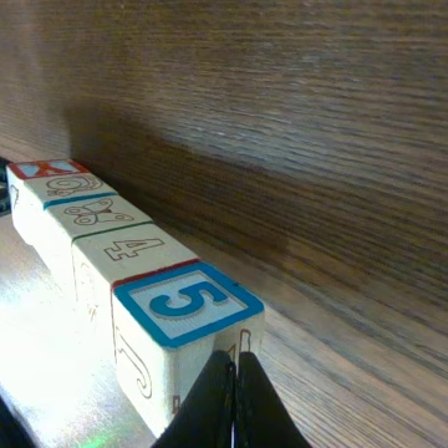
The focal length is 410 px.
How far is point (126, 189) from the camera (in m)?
0.177
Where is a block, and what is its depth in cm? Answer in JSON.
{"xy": [186, 312], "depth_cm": 9.8}
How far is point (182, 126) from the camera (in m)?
0.142
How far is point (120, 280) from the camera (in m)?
0.108
